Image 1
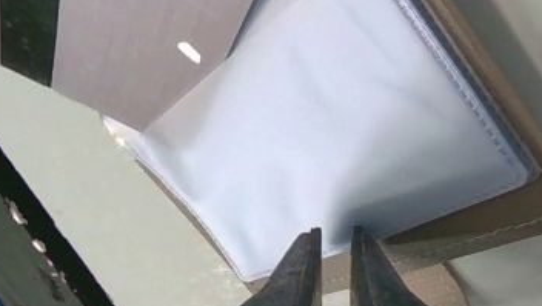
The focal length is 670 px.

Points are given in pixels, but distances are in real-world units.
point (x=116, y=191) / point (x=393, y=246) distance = 3.8 inches
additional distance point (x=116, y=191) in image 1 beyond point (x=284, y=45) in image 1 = 3.0 inches
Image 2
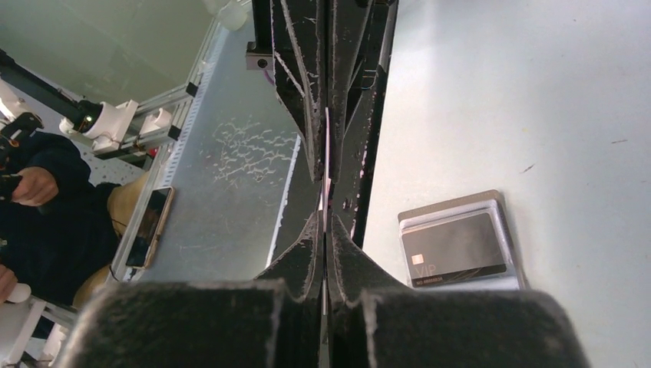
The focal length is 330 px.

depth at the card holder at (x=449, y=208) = 13.1 inches
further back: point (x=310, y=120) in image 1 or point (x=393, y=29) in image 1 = point (x=310, y=120) in image 1
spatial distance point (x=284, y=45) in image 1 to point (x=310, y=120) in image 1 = 0.7 inches
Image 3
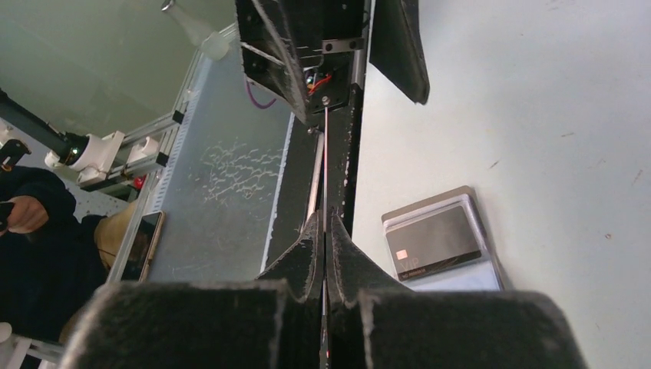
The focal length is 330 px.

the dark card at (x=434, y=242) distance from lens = 13.0 inches
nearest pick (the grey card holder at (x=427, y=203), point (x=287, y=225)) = the grey card holder at (x=427, y=203)
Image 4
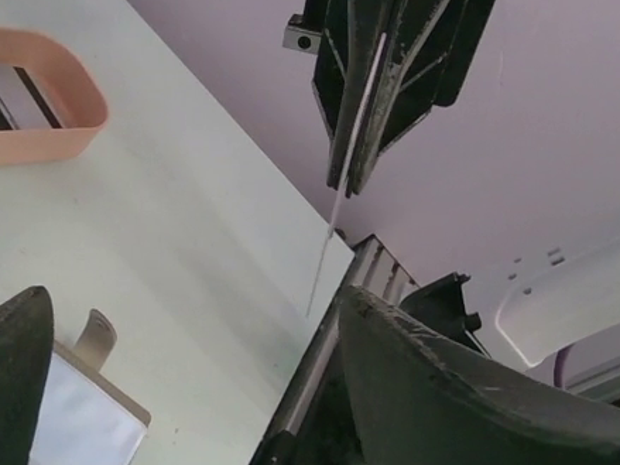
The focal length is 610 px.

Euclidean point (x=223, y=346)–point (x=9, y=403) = 14.4 inches
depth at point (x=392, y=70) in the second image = 18.6 inches
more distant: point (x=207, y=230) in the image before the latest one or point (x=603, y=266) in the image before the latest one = point (x=207, y=230) in the image before the latest one
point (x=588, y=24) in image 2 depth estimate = 13.3 inches
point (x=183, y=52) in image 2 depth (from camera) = 55.4 inches
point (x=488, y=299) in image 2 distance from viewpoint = 1.3 inches
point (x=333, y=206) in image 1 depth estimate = 5.8 inches
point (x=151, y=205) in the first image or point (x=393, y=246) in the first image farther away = point (x=151, y=205) in the first image
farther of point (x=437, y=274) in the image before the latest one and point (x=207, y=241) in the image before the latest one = point (x=207, y=241) in the image before the latest one
